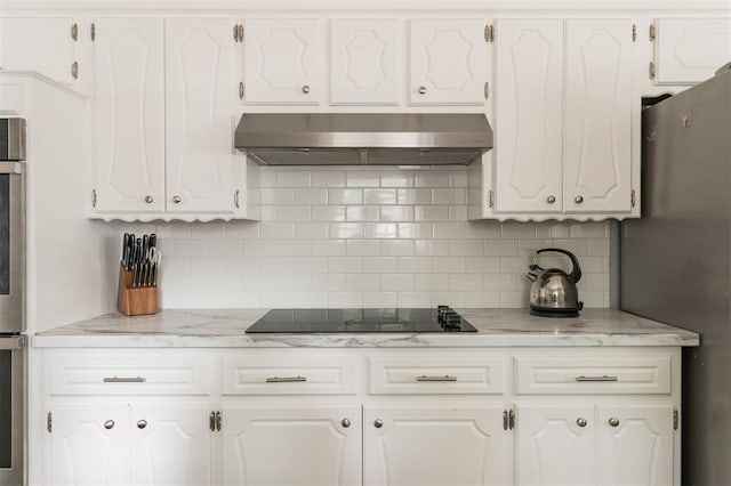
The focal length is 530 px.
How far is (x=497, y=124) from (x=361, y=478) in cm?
163

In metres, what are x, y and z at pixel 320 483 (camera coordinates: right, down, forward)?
(-0.18, 0.95, 2.10)

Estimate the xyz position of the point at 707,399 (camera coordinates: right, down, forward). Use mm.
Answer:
(1283, 589, 1984)

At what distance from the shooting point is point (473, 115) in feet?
7.86

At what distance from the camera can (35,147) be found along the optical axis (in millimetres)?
2070

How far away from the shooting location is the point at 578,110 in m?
2.41

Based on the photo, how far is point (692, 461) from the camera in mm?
2090

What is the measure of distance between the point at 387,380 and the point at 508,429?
519mm

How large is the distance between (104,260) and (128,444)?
963 mm

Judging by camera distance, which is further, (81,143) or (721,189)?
(81,143)

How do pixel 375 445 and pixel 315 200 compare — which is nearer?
pixel 375 445

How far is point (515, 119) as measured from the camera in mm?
2414

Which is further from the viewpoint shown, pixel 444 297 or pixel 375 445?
pixel 444 297

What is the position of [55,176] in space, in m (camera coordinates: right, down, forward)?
(-1.28, -0.28, 2.19)

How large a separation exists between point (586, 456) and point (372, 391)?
885mm

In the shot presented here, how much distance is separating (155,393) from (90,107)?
132cm

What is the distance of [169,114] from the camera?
241cm

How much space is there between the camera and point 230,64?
2.41 m

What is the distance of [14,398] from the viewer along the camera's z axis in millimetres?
2035

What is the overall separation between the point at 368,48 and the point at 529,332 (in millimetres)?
1438

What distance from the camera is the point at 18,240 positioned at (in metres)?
2.03
